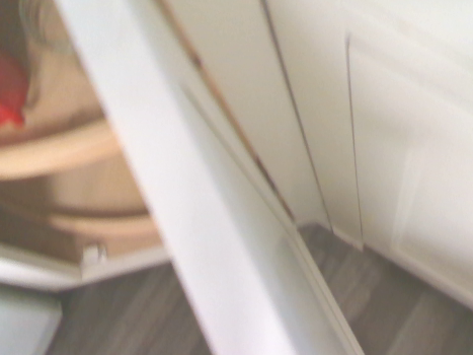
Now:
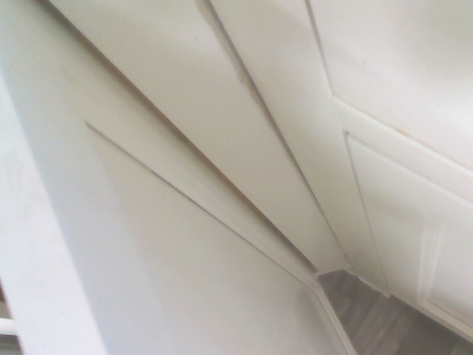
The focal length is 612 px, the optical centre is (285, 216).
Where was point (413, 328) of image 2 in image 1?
[384, 278]
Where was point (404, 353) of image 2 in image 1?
[375, 301]
